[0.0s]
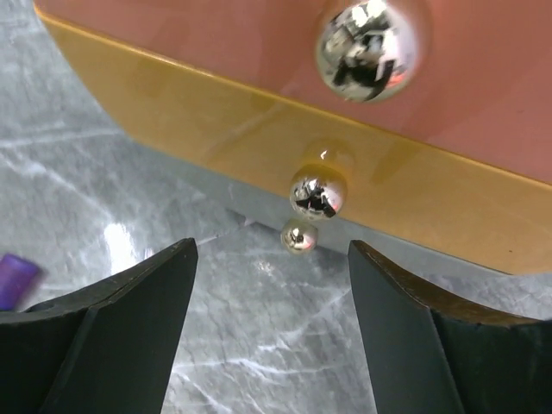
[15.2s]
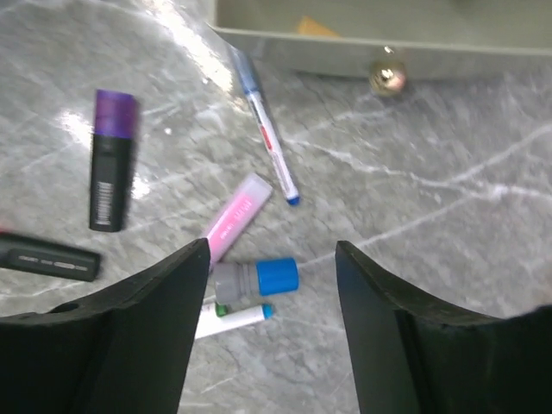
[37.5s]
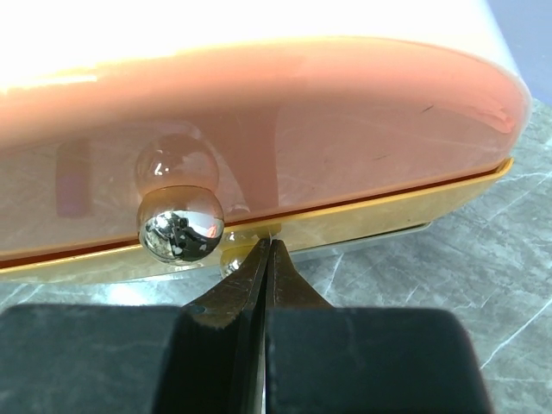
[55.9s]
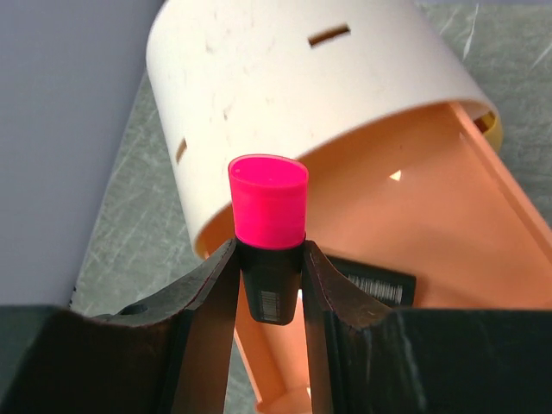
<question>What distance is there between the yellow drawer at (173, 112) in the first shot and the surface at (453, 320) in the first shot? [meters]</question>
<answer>0.123</answer>
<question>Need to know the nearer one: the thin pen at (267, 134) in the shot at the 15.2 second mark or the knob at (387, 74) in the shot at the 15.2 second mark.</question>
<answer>knob</answer>
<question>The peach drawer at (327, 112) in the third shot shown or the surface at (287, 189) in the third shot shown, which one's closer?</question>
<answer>peach drawer at (327, 112) in the third shot shown</answer>
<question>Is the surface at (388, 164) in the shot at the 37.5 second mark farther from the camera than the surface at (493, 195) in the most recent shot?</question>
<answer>No.</answer>
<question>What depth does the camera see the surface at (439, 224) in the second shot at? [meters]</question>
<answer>0.295</answer>
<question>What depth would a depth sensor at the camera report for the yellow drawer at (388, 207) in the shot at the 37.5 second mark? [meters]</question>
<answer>0.137</answer>
